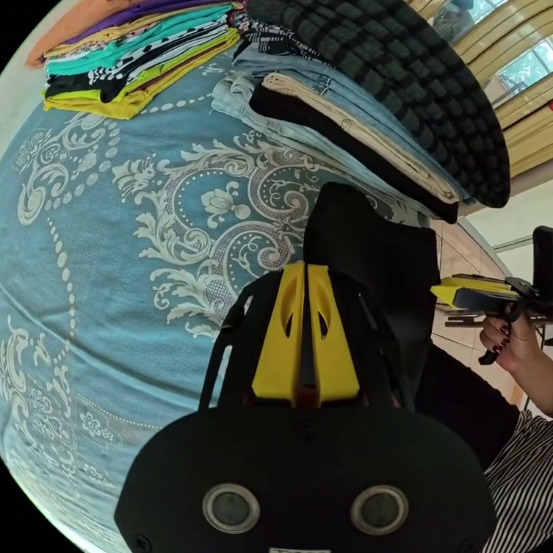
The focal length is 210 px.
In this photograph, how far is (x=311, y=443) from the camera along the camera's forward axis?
0.044 metres

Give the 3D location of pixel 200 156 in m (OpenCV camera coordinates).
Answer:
(-0.107, -0.159, 0.242)

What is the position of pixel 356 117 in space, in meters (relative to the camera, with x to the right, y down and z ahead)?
(0.091, -0.197, 0.195)

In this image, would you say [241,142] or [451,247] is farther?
[451,247]

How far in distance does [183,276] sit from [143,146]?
0.203 m

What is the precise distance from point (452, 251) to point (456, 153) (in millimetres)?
1427

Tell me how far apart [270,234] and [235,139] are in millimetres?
153

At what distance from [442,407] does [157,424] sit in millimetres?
446

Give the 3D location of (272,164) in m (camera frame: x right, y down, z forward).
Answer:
(-0.009, -0.154, 0.261)

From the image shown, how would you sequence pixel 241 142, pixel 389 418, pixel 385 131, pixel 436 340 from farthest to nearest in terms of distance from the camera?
pixel 436 340
pixel 241 142
pixel 385 131
pixel 389 418

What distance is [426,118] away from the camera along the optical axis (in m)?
0.140

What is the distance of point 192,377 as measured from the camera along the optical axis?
0.684 feet

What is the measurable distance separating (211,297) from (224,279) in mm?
24

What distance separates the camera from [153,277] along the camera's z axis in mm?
214

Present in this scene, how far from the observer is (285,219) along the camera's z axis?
0.834ft

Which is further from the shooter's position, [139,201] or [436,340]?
[436,340]

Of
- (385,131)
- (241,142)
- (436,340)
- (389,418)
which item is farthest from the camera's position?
(436,340)

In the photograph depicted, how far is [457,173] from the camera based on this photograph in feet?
0.567

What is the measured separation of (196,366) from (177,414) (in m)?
0.068

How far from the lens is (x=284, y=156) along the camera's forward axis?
266 millimetres

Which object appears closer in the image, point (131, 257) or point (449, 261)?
point (131, 257)

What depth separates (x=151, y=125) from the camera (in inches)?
9.18

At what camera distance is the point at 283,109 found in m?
0.216
